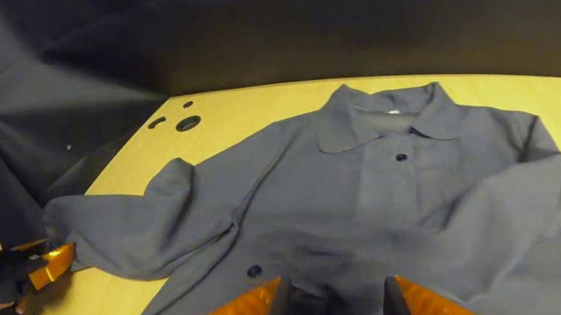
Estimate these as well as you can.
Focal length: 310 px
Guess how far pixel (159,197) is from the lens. ~34.8 cm.
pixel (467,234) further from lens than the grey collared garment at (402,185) Nope.
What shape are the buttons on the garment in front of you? They are round.
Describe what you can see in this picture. A grey garment with a collar and dark buttons is spread out on a pale yellow wooden surface with dark material behind it, and orange-and-black gripper parts show at the lower edges.
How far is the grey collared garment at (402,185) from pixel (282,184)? ~14.5 cm.
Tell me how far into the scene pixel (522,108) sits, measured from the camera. ~36.9 cm.
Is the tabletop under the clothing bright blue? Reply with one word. Yellow
